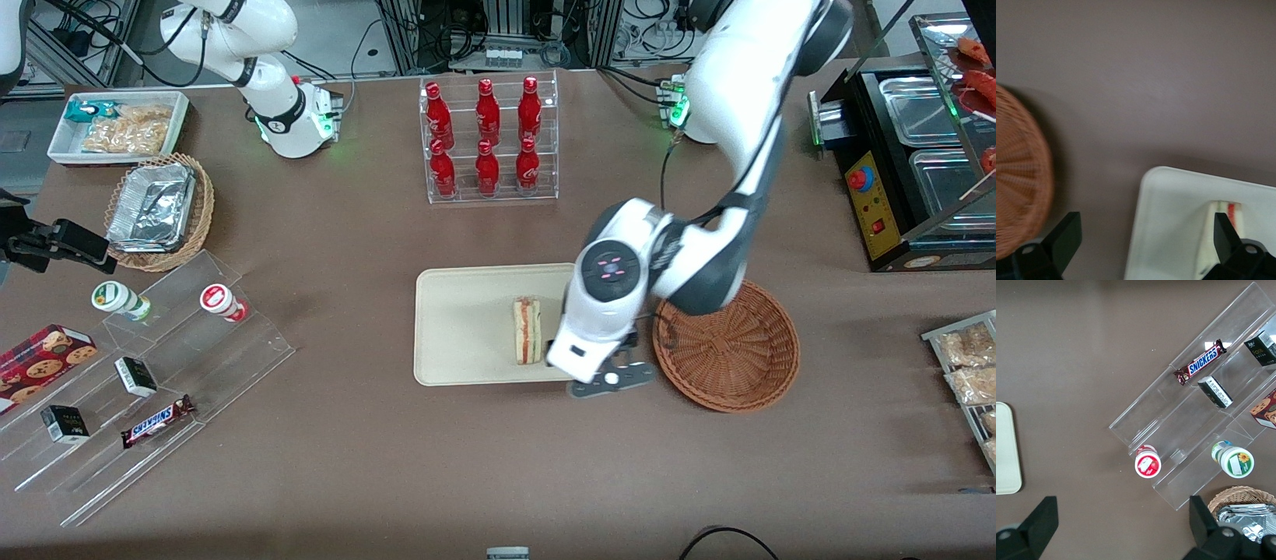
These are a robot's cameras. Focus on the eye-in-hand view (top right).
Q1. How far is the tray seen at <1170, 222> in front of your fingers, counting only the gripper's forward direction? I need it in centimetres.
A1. 18.1 centimetres

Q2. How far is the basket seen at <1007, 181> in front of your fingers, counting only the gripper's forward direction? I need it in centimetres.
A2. 19.4 centimetres

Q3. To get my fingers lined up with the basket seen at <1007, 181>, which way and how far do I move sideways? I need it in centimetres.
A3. left: 24.1 centimetres

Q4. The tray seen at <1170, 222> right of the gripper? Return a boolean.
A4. true

